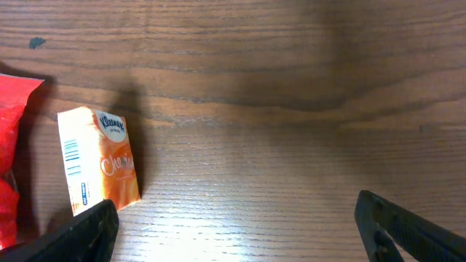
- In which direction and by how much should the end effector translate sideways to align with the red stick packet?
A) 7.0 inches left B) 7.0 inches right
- A)
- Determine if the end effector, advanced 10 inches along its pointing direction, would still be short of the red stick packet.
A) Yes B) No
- B)
